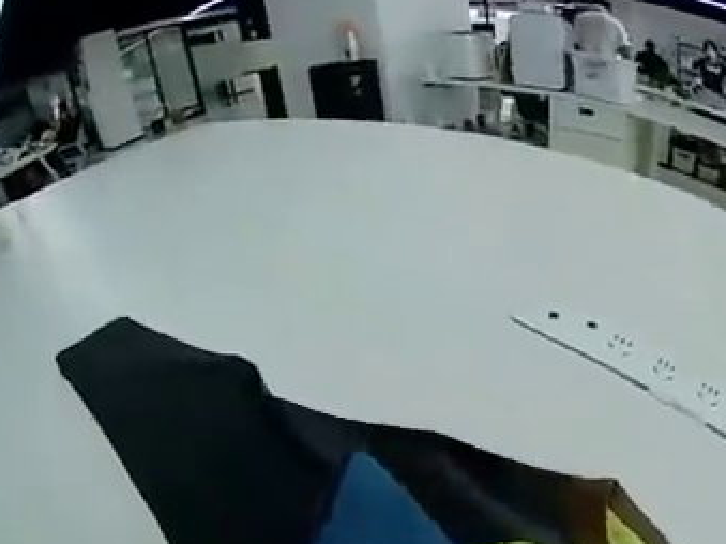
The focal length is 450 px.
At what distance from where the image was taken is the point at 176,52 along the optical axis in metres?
5.15

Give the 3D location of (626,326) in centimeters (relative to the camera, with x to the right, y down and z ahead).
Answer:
(22.6, 3.2, 34.0)

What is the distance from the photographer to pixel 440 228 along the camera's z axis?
1.687 feet

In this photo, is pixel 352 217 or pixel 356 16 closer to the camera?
pixel 352 217

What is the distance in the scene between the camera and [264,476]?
23.1 centimetres

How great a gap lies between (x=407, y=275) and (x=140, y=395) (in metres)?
0.26

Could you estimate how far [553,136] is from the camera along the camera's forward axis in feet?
6.61

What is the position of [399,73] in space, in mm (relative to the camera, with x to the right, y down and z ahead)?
(244, -1153, 2445)

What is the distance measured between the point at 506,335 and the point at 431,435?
0.12 m

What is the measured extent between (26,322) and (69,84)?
226.07 inches

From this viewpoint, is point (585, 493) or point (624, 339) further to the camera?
point (624, 339)

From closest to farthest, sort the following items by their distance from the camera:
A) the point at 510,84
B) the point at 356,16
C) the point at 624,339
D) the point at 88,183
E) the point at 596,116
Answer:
the point at 624,339, the point at 88,183, the point at 596,116, the point at 510,84, the point at 356,16

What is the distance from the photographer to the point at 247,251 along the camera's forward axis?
499 millimetres

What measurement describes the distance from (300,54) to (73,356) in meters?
2.81

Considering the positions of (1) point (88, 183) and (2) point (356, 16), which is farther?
(2) point (356, 16)

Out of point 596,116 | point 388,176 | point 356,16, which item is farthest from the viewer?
point 356,16

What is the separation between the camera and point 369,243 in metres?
0.49

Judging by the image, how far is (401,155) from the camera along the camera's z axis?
0.81 metres

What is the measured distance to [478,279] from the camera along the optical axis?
41.1 cm

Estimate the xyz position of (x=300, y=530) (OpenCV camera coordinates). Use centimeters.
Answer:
(-2.8, 12.8, 19.9)

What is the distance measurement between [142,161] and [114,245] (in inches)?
25.67

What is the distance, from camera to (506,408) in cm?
27.2

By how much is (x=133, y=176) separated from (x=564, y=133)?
1.85m
